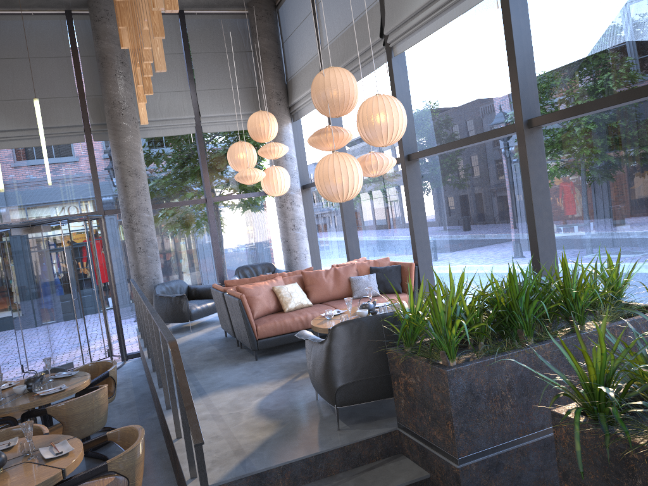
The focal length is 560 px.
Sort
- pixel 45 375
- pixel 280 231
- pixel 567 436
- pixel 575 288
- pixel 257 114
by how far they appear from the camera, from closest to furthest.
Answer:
1. pixel 567 436
2. pixel 575 288
3. pixel 45 375
4. pixel 257 114
5. pixel 280 231

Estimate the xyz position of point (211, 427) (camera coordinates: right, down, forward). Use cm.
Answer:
(-85, 140, 425)

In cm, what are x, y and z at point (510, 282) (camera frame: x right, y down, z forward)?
(114, 24, 343)

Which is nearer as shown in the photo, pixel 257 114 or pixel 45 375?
pixel 45 375

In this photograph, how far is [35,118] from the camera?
9.01 meters

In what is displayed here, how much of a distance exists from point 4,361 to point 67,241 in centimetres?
206

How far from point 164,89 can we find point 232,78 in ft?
4.07

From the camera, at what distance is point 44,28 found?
9104 millimetres

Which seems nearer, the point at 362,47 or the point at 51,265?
the point at 362,47

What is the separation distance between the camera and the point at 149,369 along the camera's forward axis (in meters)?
6.42

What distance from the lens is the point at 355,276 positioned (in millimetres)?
6890

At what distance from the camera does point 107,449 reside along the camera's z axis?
18.3 feet

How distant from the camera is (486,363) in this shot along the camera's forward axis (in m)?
3.17

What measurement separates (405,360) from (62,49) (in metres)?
8.41

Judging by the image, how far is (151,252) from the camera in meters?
9.20

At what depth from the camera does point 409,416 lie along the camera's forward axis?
3571mm

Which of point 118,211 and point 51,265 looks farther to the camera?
point 118,211

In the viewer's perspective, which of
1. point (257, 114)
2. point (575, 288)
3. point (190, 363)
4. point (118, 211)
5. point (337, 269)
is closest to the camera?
point (575, 288)

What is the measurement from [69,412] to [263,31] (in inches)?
289

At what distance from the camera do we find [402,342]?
3586 mm

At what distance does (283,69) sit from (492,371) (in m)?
8.07

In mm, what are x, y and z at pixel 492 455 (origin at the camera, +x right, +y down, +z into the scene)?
(958, 1209, 3187)

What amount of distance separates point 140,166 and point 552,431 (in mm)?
7643
